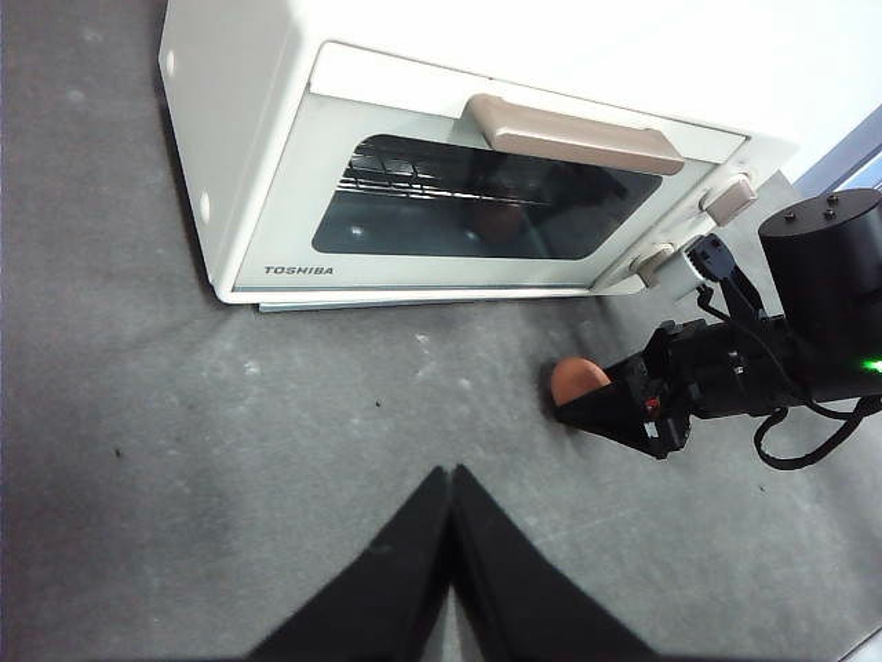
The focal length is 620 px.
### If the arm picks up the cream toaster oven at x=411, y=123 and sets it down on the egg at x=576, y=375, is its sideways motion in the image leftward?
no

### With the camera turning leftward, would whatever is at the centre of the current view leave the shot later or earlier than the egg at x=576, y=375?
later

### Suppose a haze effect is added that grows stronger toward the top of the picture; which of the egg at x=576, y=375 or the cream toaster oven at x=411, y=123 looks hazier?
the cream toaster oven

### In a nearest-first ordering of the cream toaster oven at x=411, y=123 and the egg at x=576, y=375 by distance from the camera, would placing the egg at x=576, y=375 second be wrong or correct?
correct

